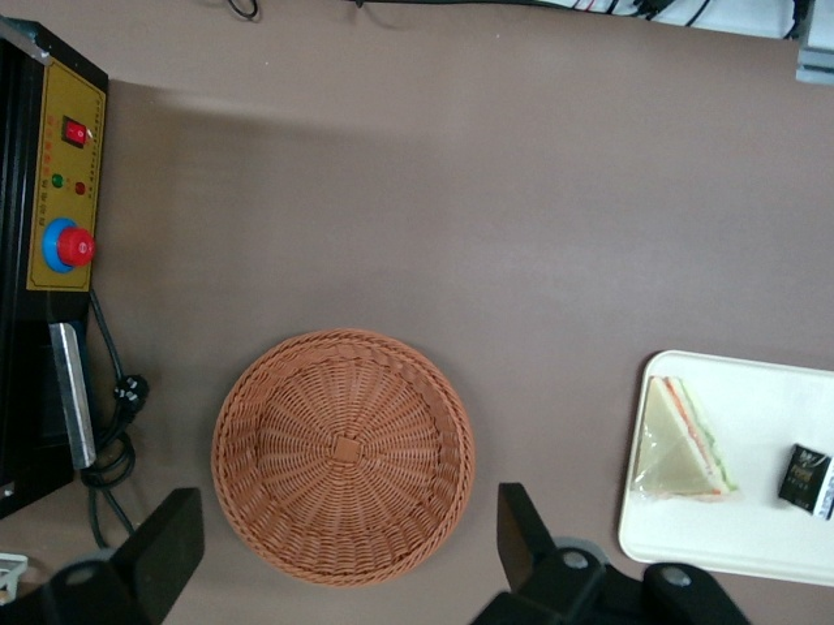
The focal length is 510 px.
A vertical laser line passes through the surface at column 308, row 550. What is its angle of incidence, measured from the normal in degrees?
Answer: 46 degrees.
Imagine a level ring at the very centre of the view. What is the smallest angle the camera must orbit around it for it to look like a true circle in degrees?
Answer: 1 degree.
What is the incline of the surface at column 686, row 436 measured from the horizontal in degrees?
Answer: 0 degrees.
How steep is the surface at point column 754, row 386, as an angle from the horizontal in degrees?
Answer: 0 degrees.
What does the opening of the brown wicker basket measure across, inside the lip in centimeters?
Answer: 27.4 cm.
